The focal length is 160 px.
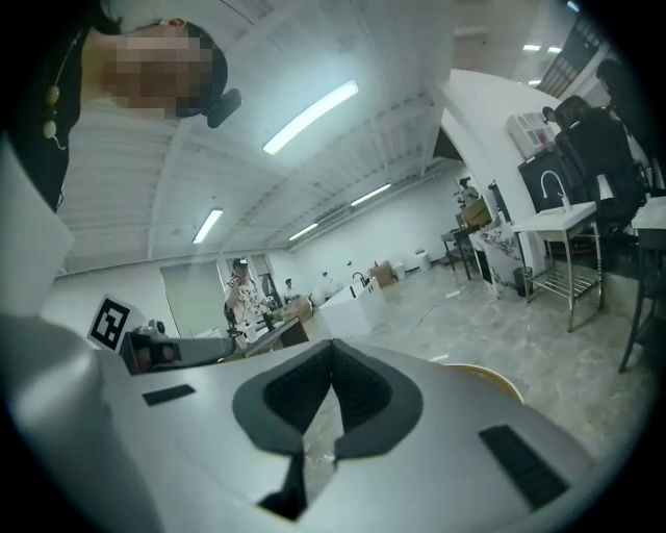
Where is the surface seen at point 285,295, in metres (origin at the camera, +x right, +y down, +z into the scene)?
(-1.388, 0.969, 4.680)

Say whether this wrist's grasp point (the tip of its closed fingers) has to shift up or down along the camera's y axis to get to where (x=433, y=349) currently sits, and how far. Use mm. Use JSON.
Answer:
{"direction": "down", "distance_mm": 732}

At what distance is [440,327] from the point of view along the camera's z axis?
1435mm

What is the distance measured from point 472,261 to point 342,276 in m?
3.658

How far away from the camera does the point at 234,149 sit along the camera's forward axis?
1.496 m

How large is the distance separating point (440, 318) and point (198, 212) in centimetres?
400.8

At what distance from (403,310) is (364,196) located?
302.7cm

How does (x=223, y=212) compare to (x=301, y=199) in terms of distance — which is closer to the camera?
(x=223, y=212)

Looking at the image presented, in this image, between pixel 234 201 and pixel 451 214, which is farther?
pixel 451 214

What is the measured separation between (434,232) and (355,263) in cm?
265.2

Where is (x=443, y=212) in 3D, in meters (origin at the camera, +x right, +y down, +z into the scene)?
(3.351, -1.508, 3.930)

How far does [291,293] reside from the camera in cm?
474.1

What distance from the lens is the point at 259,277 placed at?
14.887 feet

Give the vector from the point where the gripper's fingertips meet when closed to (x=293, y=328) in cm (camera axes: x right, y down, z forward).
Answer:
(-40.9, 68.2, 157.2)

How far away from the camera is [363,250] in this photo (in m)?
4.996

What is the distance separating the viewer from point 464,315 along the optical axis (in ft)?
4.500

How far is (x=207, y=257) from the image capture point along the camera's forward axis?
352.2cm

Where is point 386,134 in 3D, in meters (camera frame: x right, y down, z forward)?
(0.973, -2.244, 2.184)

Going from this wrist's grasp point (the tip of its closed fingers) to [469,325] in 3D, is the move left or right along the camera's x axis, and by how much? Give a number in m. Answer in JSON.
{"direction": "right", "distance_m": 1.382}

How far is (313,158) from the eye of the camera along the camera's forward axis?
2.287 metres

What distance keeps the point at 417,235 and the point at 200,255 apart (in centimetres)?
613.9

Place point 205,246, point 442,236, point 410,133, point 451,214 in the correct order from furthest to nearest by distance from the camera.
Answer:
point 451,214
point 205,246
point 442,236
point 410,133

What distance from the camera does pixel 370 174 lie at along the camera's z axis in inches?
136.30

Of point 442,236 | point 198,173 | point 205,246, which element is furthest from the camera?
point 205,246

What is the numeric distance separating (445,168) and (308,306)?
5639 millimetres

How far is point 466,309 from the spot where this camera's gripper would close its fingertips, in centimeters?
214.0

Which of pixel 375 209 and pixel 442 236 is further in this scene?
pixel 375 209
